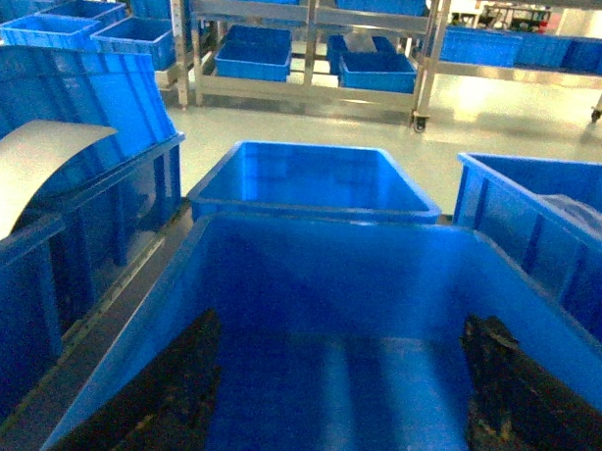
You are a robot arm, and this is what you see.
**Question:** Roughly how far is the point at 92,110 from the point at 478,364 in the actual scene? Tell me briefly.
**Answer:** 58.7 cm or so.

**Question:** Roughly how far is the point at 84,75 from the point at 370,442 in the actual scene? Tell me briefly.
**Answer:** 56.8 cm or so.

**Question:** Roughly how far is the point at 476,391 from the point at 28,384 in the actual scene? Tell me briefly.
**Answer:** 43.7 cm or so.

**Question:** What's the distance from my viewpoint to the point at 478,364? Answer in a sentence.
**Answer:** It's 8.8 cm away.

